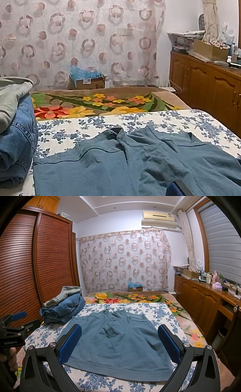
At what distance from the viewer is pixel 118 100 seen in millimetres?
1405

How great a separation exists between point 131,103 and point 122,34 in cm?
103.7

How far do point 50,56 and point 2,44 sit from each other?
517 millimetres

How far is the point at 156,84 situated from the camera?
2371mm

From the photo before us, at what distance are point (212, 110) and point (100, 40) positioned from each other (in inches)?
50.26

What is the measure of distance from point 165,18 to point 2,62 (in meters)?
1.817

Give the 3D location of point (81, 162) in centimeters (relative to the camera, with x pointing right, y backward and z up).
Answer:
(-6.8, -34.9, -11.3)

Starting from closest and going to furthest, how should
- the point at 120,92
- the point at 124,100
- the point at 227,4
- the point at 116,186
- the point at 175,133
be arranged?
the point at 116,186 < the point at 175,133 < the point at 124,100 < the point at 120,92 < the point at 227,4

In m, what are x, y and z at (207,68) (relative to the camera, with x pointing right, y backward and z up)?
(0.799, -1.764, 0.281)

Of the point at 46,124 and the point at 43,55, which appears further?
the point at 43,55

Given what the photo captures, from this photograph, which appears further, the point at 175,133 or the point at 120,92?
the point at 120,92

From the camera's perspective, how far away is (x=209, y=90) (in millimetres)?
1765

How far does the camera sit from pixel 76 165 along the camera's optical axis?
338mm

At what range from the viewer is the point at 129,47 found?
85.96 inches

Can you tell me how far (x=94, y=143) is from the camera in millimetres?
389

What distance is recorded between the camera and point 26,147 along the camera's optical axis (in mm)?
286

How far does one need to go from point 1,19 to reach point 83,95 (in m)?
1.228

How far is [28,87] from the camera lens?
39.7cm

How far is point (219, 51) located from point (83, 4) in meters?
1.377

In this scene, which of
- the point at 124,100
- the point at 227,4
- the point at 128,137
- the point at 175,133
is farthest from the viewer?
the point at 227,4

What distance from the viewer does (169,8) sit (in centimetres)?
218.2

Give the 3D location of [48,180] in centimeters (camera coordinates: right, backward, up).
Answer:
(-11.2, -29.9, -13.1)

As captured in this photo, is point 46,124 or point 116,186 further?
point 46,124
